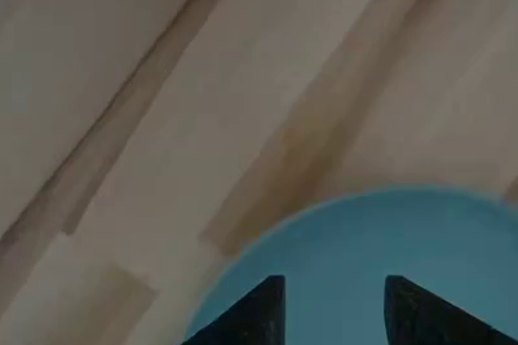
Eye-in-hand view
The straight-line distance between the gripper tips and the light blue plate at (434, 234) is 8.2 cm.
